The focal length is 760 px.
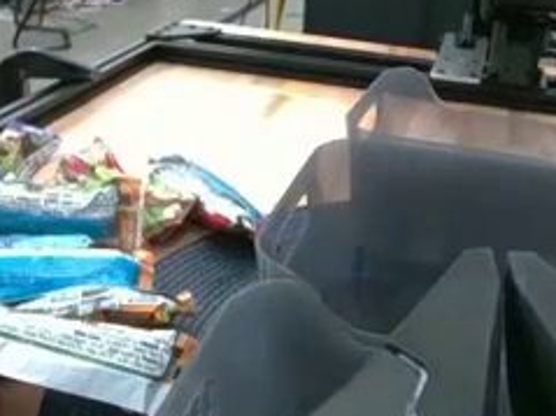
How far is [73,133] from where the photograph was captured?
72.7 centimetres

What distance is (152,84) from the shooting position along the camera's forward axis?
837 mm

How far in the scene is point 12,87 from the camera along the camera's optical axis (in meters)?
0.807

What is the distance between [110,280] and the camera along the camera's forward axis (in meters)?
0.429

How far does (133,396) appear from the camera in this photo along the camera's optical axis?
0.985 ft

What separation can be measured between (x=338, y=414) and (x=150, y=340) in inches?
9.88

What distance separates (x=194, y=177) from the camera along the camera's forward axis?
595 millimetres

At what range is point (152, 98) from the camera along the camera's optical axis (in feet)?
2.636

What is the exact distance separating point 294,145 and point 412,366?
0.650 metres

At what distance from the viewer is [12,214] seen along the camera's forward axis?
47.9cm

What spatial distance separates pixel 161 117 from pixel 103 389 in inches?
19.24

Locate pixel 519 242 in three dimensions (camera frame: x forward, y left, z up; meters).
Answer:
(0.427, -0.141, -0.021)

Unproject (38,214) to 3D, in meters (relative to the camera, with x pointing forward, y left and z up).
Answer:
(0.479, 0.136, -0.003)

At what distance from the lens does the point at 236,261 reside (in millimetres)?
523

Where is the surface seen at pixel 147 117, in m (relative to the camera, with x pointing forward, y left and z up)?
(0.762, 0.121, 0.089)
